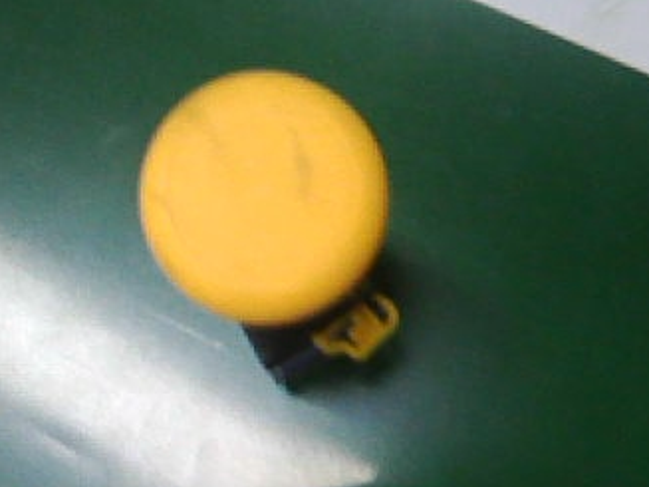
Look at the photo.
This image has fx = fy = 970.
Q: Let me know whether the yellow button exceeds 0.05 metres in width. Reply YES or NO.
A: NO
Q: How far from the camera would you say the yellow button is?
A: 0.135 metres
